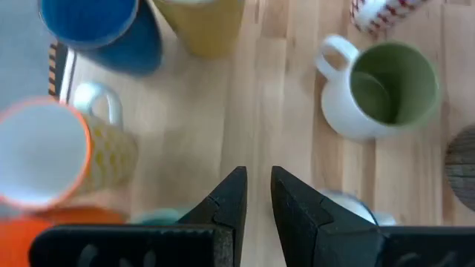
- the white mug near (381, 93) or the yellow-dotted mug near (68, 152) closer to end-of-arm tool: The yellow-dotted mug.
